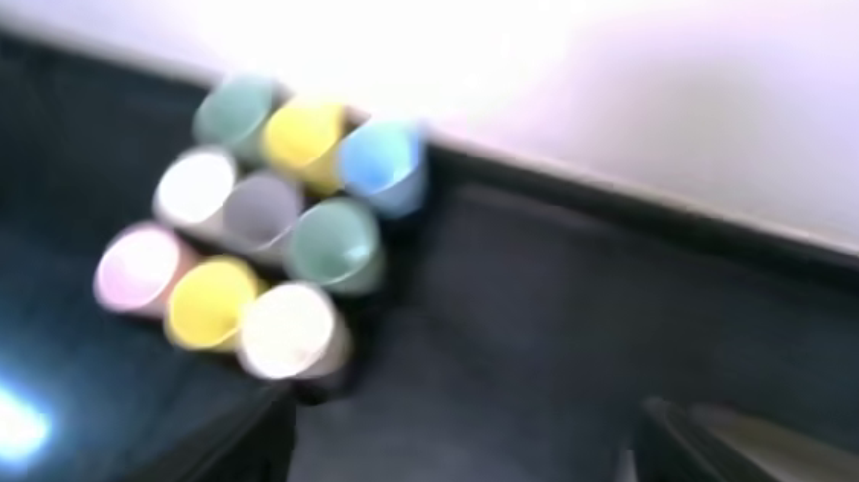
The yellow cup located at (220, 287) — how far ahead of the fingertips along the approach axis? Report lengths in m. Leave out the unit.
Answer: 0.281
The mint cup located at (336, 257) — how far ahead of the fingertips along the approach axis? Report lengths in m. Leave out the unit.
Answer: 0.313
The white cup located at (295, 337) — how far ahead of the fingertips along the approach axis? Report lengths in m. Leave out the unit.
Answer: 0.243
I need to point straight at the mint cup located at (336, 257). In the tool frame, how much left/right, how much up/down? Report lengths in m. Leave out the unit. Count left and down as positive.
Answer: [+0.120, +0.146]
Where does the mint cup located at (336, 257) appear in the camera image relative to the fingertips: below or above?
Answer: above
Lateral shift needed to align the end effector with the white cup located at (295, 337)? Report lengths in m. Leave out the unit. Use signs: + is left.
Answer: +0.141
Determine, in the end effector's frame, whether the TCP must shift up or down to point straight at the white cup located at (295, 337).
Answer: down
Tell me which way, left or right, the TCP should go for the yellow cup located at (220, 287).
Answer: left
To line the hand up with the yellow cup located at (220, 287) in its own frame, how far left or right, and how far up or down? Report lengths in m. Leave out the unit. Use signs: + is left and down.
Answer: [+0.213, +0.159]
